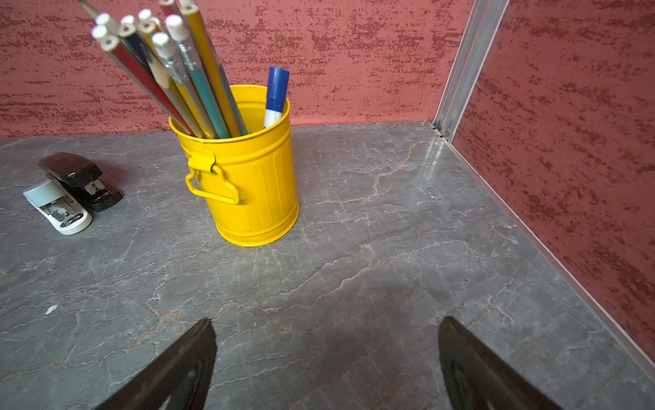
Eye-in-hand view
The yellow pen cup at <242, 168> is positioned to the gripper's left.
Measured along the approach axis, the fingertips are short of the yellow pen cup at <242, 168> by 10 cm.
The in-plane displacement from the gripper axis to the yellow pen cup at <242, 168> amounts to 6 cm to the left and 3 cm up.
